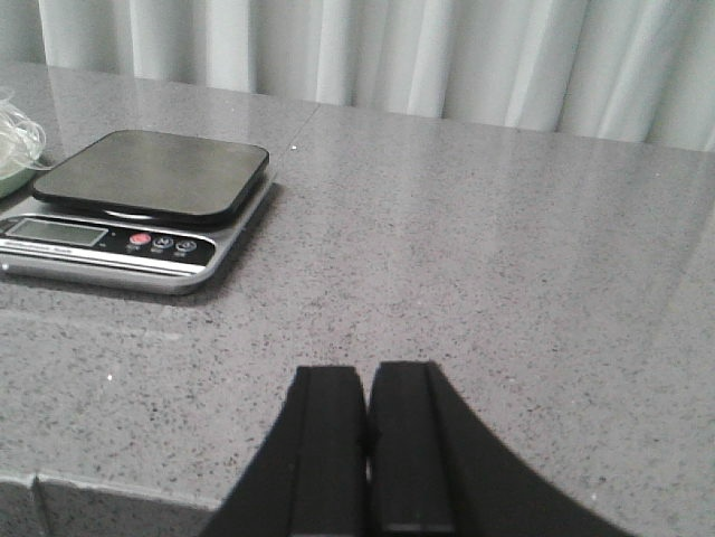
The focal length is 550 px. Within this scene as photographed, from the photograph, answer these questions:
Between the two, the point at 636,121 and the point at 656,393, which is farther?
the point at 636,121

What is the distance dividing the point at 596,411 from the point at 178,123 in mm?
521

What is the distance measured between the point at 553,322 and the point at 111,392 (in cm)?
25.8

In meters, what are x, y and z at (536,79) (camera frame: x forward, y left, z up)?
(0.731, -0.241, 0.232)

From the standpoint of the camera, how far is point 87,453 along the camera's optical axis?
9.06 inches

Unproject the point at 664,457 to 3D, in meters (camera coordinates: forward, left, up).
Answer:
(0.261, -0.146, -0.094)

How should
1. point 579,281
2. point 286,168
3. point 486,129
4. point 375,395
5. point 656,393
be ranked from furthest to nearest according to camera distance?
1. point 486,129
2. point 286,168
3. point 579,281
4. point 656,393
5. point 375,395

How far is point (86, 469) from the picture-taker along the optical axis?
0.223 meters

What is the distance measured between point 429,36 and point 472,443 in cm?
71.6

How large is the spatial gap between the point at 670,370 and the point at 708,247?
0.694 feet

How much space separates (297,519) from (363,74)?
0.755 metres

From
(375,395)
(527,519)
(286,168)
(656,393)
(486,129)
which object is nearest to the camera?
(527,519)

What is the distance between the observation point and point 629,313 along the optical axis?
0.369 meters

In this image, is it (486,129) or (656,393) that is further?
(486,129)

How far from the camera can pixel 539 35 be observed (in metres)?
0.705

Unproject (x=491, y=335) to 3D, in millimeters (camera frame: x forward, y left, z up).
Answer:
(331, -82, -48)

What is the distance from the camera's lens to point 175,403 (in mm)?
259

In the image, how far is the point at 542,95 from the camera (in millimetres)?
743

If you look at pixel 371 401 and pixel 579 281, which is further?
pixel 579 281

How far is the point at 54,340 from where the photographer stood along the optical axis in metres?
0.289

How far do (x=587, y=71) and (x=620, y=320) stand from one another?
488 mm

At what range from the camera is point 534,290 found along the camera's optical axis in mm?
383

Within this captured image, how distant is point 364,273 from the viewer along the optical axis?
0.379 metres
